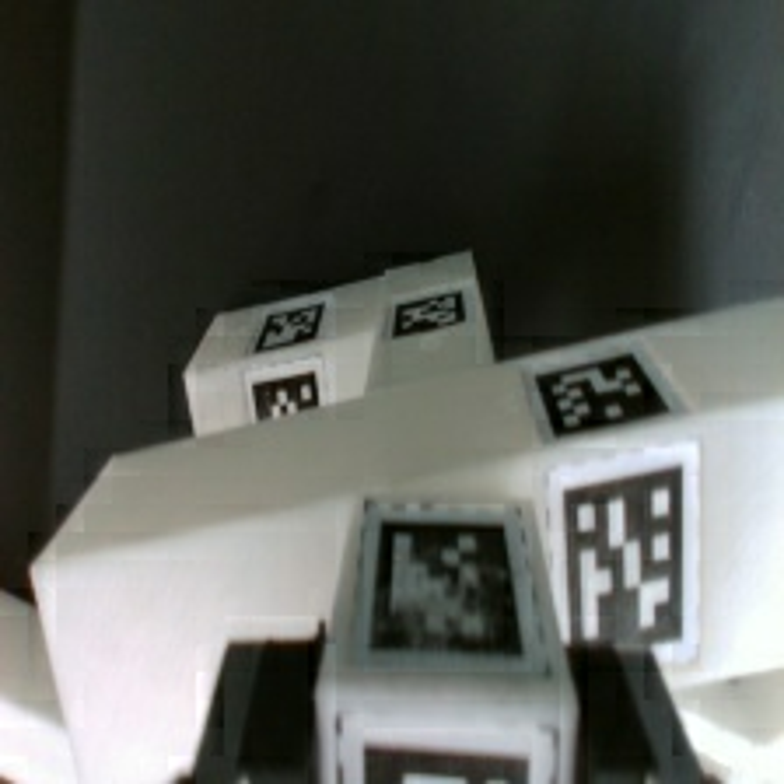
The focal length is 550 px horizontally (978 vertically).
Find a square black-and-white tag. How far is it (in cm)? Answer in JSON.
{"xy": [624, 530], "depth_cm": 9.7}
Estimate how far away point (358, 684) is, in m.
0.065
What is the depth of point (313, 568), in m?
0.101
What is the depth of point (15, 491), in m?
0.215
